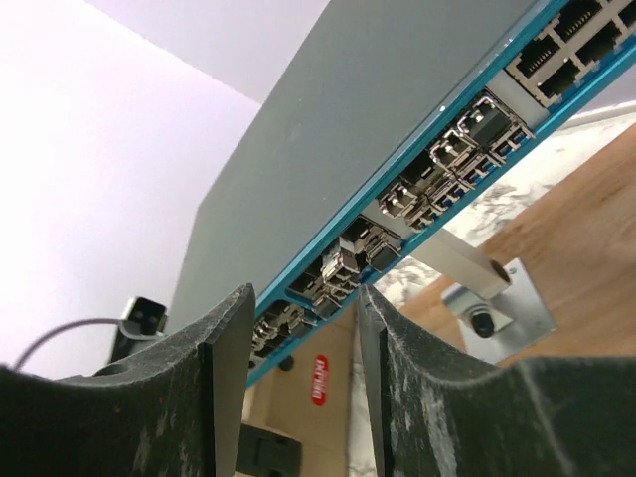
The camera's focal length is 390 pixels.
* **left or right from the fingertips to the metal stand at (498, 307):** Right.
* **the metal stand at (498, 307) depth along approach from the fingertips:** 125 mm.
